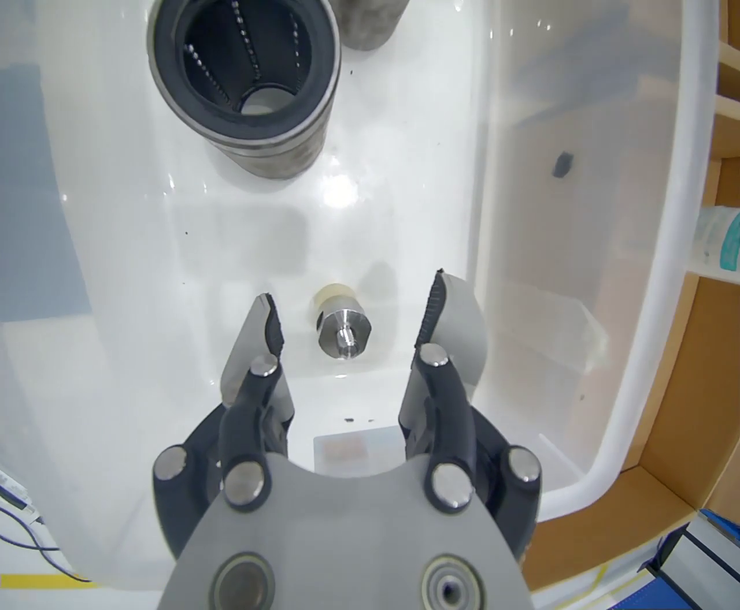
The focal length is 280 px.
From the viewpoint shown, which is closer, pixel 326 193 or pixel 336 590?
pixel 336 590

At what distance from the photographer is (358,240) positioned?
6.29 inches

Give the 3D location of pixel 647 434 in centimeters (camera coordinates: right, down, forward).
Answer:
(29.9, 14.6, 25.6)

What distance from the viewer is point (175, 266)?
0.15 m

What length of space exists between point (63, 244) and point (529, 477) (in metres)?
0.21

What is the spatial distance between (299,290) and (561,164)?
0.14 meters

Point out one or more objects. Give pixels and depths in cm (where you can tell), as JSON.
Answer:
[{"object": "dark ring-shaped bearing sleeve", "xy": [249, 80]}, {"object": "bin floor", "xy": [145, 260], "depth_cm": 14.3}, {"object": "small silver fitting", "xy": [340, 330]}]

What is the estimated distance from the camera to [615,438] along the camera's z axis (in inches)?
3.87

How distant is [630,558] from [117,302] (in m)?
0.43

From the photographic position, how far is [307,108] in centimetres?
7.6

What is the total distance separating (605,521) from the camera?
224 millimetres

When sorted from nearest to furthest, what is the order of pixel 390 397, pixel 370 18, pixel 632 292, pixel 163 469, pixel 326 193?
pixel 163 469 < pixel 632 292 < pixel 370 18 < pixel 326 193 < pixel 390 397

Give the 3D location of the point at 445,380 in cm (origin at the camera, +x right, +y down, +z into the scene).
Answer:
(2.5, 2.6, 8.1)

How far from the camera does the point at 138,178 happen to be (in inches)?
5.19

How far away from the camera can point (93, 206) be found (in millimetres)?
130

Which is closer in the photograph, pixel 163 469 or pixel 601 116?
pixel 163 469

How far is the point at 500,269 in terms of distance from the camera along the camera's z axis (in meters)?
0.16

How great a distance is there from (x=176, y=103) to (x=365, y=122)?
3.80 inches
